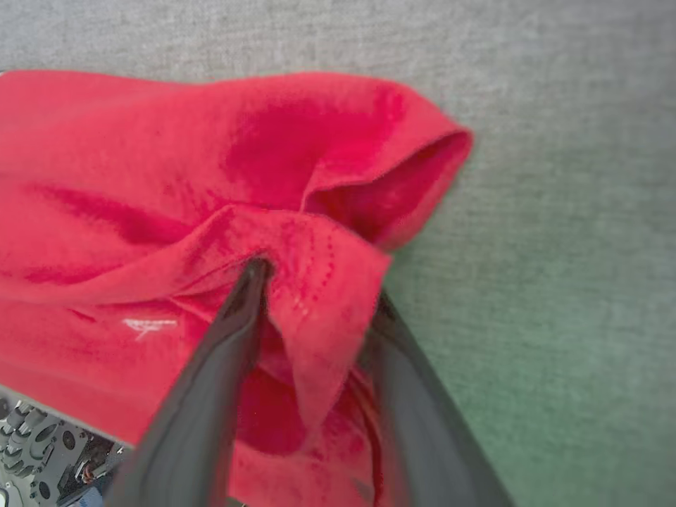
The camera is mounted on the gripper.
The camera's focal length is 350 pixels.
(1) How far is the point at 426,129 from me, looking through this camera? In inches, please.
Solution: 3.1 in
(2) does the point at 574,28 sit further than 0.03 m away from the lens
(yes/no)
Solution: yes
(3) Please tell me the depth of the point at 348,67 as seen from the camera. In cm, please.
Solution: 8.4 cm
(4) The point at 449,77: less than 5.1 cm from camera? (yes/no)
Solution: no
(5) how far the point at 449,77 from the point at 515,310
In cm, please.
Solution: 5.6 cm
